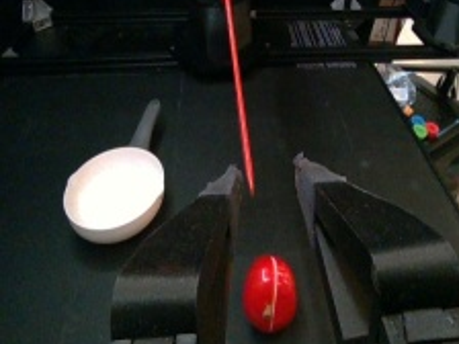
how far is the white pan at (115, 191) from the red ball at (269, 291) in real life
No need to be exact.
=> ~24 cm
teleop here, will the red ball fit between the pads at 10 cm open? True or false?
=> true
